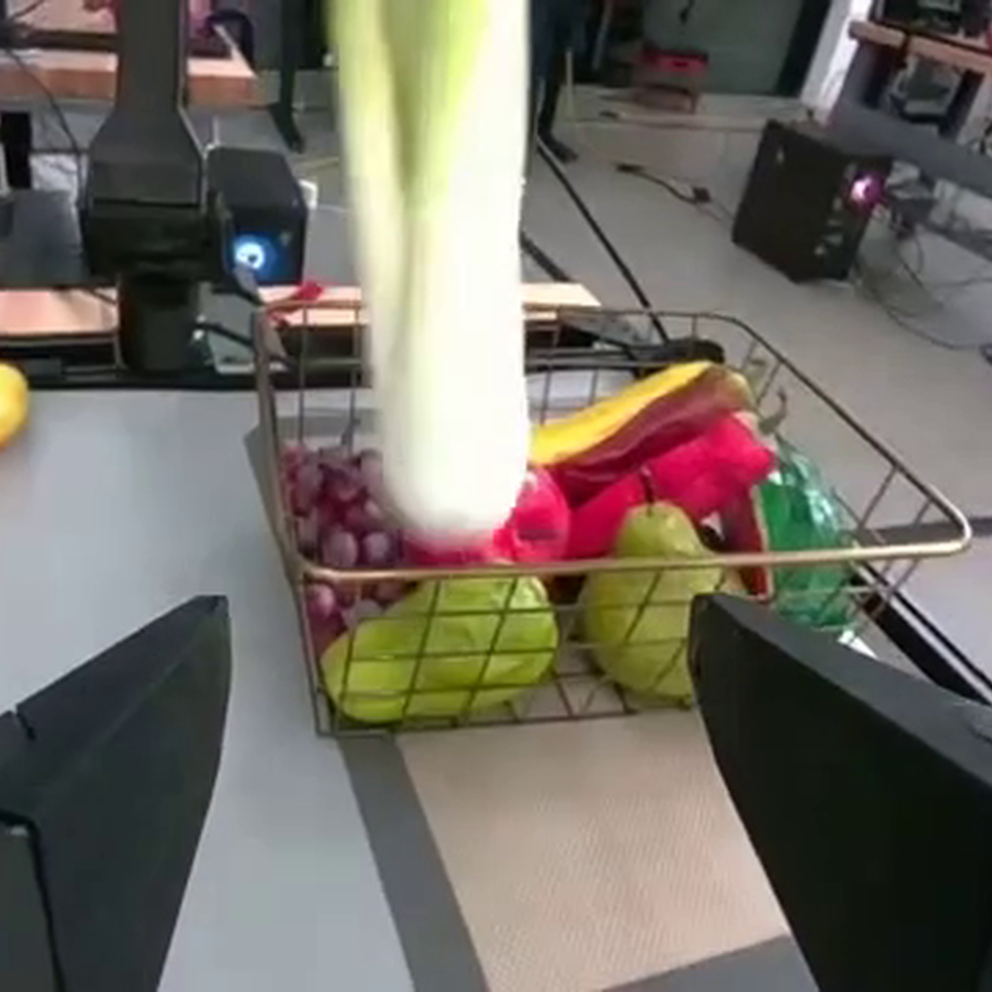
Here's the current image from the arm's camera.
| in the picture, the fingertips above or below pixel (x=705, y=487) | below |
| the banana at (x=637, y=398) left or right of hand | right |
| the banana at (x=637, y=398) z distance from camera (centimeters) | 48.9 |
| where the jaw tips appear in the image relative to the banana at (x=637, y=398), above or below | below |
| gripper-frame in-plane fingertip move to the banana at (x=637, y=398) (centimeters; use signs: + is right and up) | (11.8, -7.0) |
